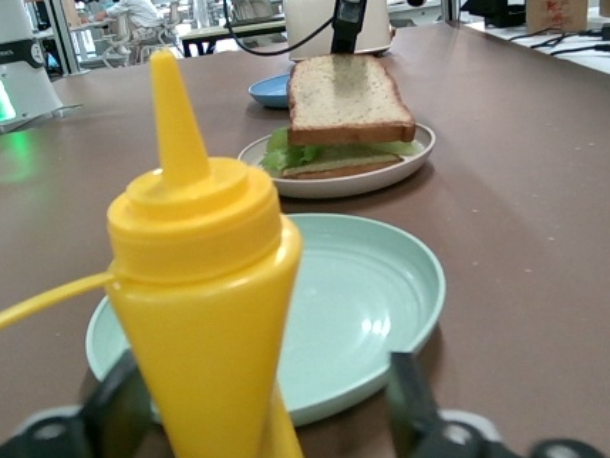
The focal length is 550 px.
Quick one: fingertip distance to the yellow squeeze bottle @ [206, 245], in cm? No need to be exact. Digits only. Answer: 7
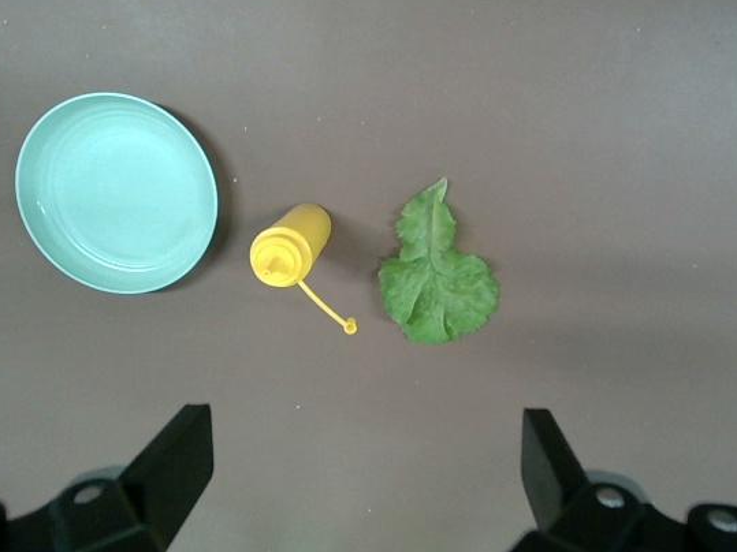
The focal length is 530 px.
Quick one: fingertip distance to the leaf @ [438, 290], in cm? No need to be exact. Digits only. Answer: 38
